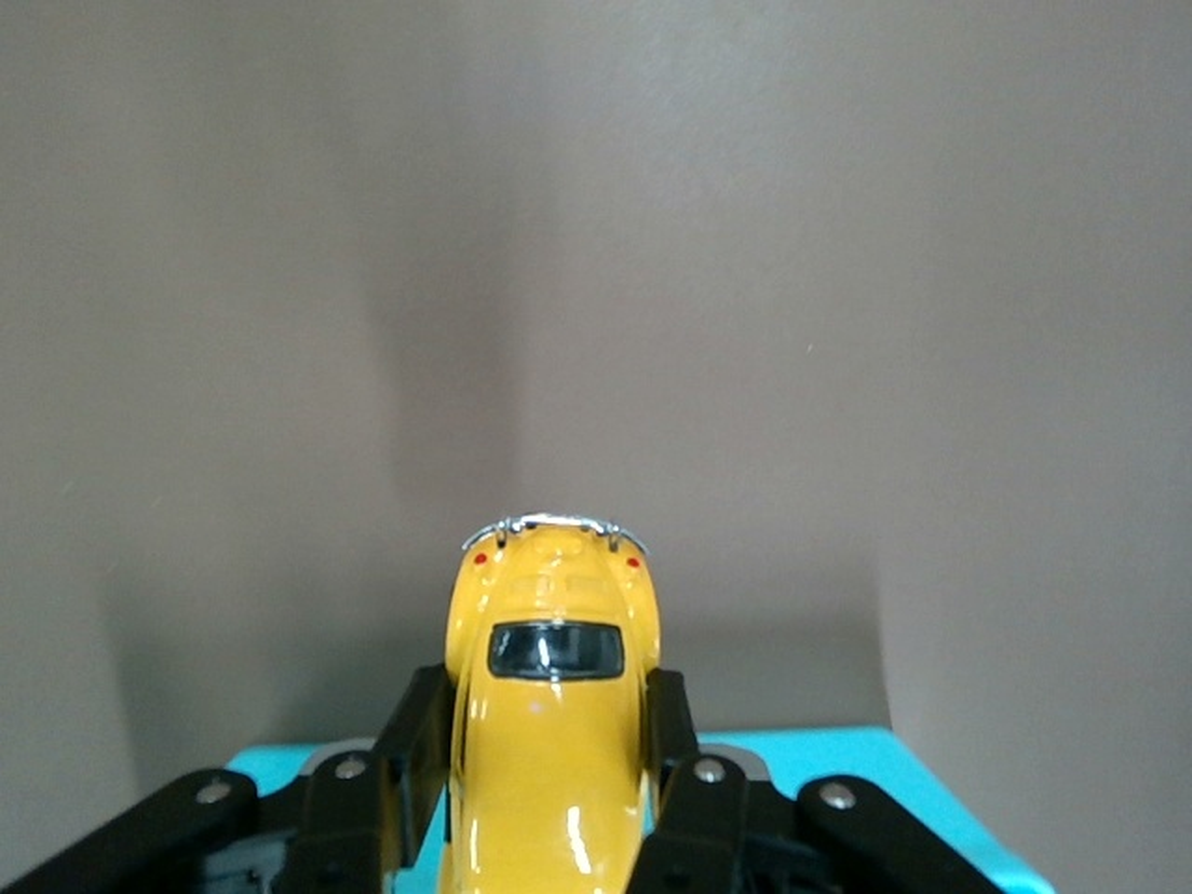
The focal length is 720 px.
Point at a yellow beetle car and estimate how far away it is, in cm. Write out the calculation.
Pixel: (552, 624)
Edge pixels: (455, 702), (643, 707)
Span in pixels = sqrt((643 - 455)**2 + (707 - 702)**2) = 188 px
True span ~ 3.6 cm
Depth = focal length * true span / span in pixels = 720 * 3.6 / 188 = 13.8 cm
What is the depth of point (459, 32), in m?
0.265
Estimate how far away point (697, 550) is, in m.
0.306
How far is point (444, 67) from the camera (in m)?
0.267
